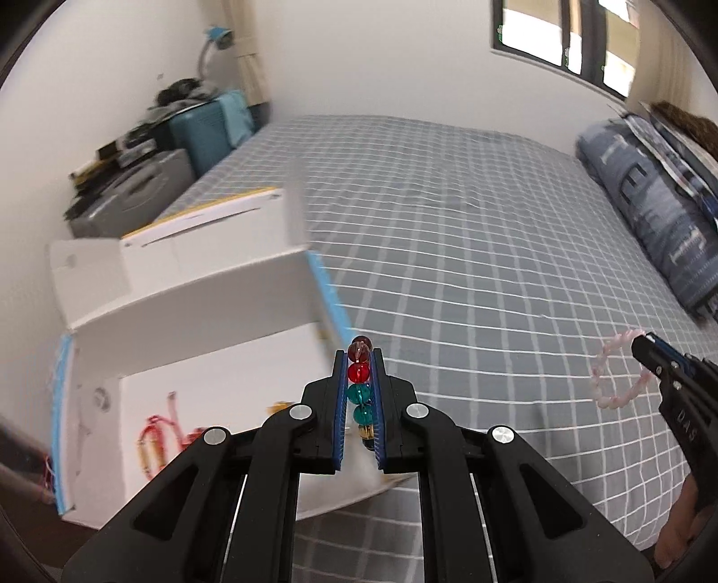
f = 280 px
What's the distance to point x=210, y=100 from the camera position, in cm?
76.6 cm.
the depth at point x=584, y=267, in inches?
17.7 in.
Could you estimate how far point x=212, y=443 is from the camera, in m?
0.063 m.
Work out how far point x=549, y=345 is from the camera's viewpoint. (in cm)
32.2 cm.
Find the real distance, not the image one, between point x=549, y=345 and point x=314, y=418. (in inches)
15.0 in.
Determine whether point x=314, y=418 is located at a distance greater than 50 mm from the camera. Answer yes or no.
Yes.
